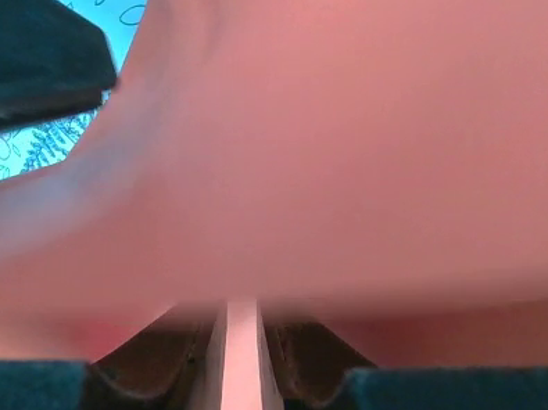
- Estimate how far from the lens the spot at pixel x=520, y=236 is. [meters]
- 0.120 meters
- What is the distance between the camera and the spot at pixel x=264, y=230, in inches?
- 5.8 inches
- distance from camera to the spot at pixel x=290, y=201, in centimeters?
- 14.2 centimeters
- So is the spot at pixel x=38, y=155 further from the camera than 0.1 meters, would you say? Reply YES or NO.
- YES
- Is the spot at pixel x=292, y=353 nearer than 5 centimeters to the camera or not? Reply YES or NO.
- NO
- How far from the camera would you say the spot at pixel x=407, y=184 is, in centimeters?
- 12.9 centimeters
